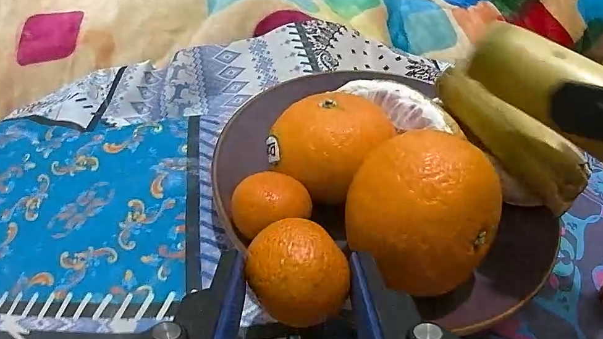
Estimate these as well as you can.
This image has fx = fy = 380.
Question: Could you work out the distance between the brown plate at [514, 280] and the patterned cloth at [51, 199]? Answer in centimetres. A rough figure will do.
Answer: About 24 centimetres.

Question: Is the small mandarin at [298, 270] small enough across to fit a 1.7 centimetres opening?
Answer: No.

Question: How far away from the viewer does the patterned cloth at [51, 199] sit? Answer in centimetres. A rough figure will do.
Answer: Estimated at 18 centimetres.

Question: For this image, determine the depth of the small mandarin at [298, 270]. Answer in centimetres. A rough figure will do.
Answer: The depth is 11 centimetres.

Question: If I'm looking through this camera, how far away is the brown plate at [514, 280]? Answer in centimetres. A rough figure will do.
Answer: Around 15 centimetres.

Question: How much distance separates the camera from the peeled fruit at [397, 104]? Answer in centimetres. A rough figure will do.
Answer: 21 centimetres, roughly.

